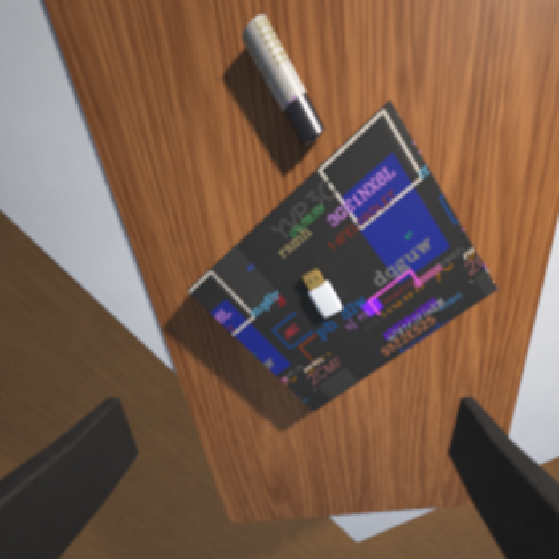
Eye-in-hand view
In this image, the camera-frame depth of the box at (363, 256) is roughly 8.8 in.
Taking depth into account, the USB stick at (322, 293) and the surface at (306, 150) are 4.0 in apart.
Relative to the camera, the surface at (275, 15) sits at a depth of 9.0 in.
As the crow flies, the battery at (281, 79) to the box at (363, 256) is 4.6 in.
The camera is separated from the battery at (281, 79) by 8.6 in.
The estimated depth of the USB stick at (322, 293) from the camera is 8.9 in.
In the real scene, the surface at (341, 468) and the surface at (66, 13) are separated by 16.6 in, point to point.
